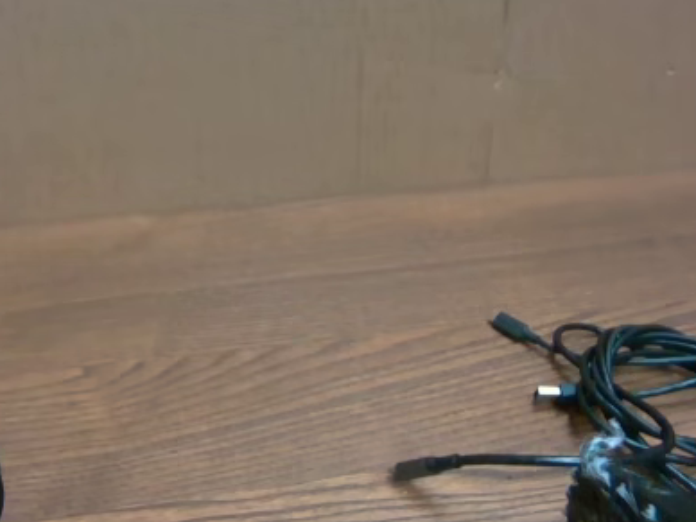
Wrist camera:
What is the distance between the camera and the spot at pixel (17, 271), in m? Approx. 0.483 m.
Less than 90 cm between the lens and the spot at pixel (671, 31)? Yep.
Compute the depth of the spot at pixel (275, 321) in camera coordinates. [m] Approx. 0.426 m.
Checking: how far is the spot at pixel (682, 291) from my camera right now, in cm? Approx. 47.4 cm.
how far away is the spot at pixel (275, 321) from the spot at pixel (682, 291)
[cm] Approx. 31.6 cm.
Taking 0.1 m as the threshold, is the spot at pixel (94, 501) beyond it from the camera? Yep.
